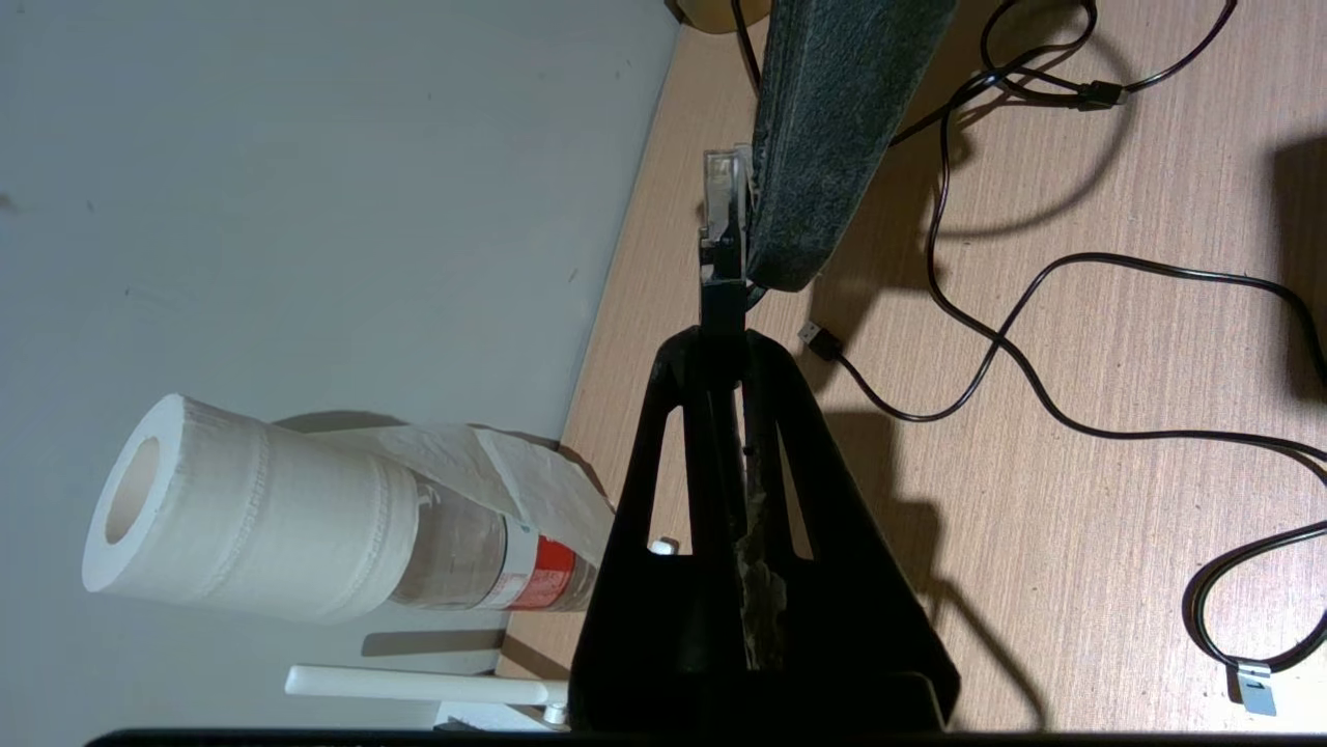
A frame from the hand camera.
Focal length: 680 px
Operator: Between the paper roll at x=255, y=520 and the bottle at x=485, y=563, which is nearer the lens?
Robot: the paper roll
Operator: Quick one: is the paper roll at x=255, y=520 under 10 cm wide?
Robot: yes
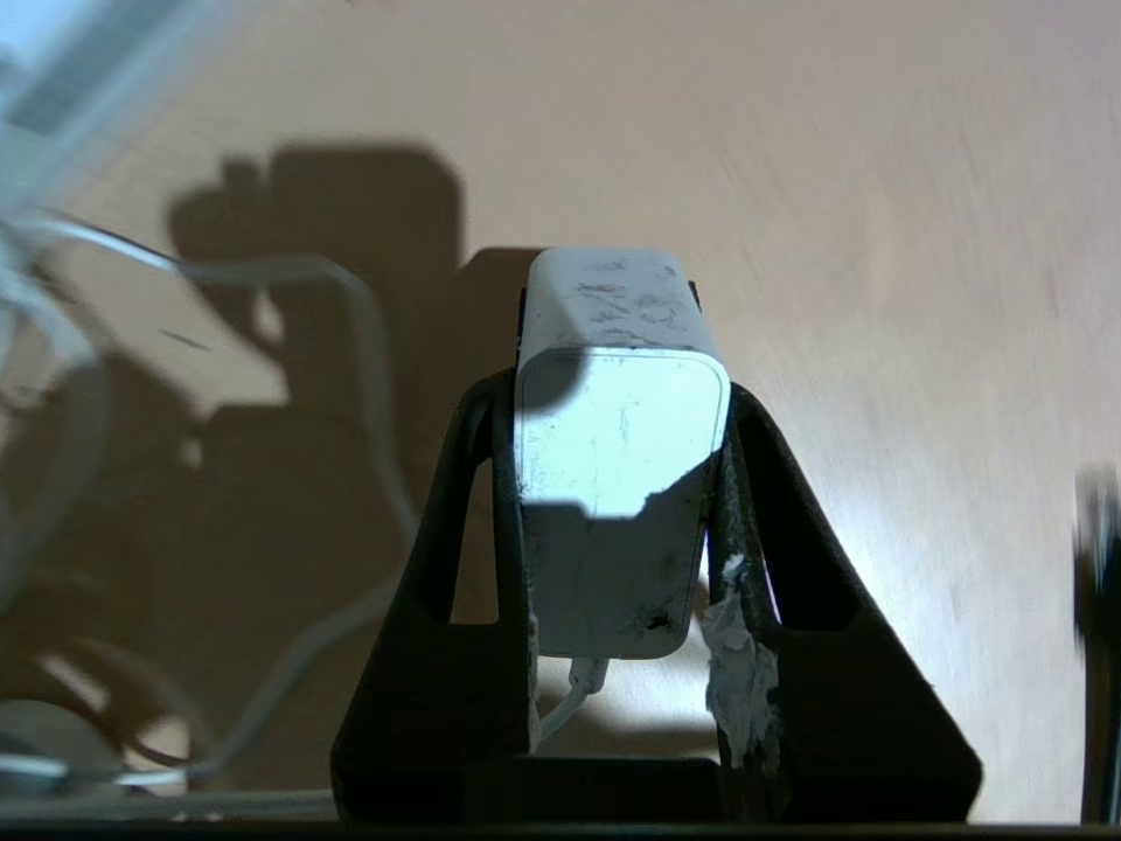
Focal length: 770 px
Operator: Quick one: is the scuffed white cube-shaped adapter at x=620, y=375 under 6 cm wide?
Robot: yes
